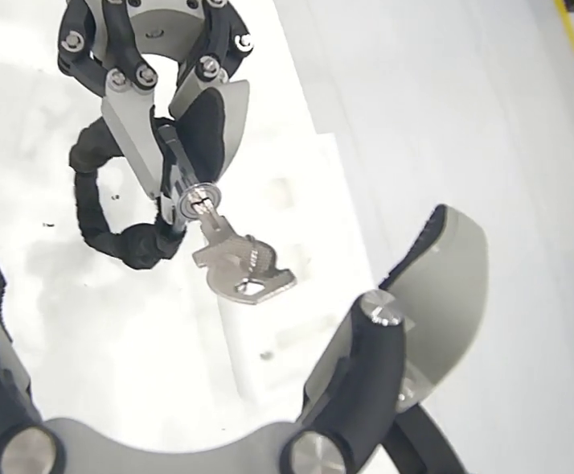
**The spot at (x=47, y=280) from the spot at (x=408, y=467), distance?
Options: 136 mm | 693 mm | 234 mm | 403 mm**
403 mm

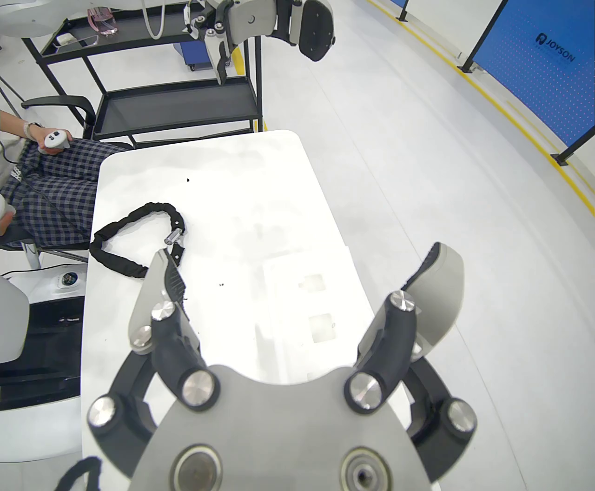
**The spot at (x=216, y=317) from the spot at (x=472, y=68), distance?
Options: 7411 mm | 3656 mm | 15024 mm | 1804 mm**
3656 mm

